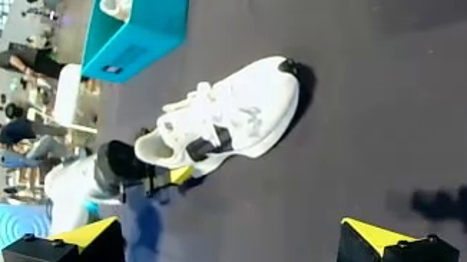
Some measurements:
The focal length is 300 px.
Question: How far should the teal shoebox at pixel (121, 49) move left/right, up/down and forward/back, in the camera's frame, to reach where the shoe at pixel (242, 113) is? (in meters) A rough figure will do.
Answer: right 0.27, down 0.15, back 0.29

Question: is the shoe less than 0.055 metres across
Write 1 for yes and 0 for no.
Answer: 0

